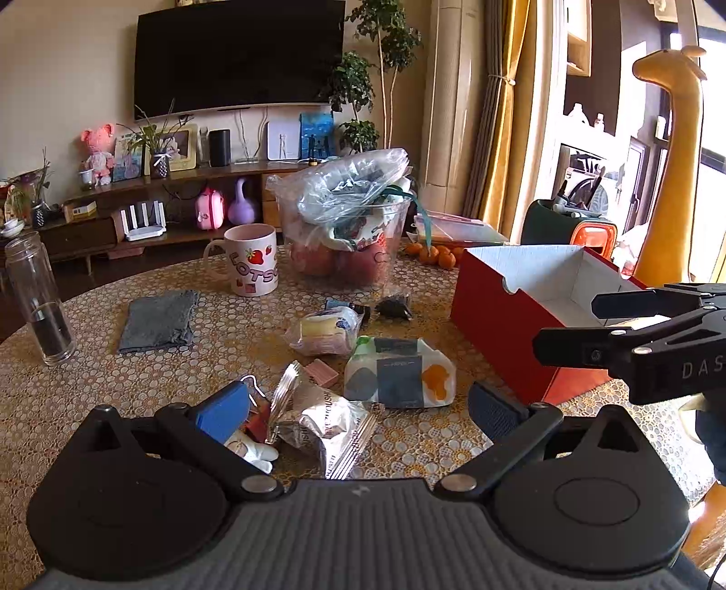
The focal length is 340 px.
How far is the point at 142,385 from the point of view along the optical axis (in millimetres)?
329

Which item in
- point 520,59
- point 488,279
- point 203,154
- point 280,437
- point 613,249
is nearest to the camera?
point 280,437

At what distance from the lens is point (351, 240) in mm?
501

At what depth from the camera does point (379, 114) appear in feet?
5.624

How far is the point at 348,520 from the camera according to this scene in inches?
1.97

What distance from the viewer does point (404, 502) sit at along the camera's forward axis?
5.5 cm

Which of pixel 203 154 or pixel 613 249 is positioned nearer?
pixel 613 249

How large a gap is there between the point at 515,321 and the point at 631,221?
2802 millimetres

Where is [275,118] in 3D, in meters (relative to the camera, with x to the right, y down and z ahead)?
(-0.491, -1.081, 1.747)

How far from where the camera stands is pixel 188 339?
39.5 centimetres

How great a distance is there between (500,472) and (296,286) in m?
0.507

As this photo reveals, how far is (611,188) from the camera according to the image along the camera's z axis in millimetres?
1765

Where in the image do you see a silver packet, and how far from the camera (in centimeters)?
(318,427), 26.5 centimeters

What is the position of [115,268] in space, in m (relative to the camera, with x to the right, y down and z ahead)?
(-1.388, -0.193, 1.568)

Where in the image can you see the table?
(68, 400)

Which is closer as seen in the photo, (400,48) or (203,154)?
(400,48)

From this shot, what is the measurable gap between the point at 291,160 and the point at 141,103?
0.989m

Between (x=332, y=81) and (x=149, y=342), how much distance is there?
1.666 meters

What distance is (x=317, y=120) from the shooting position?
1799mm
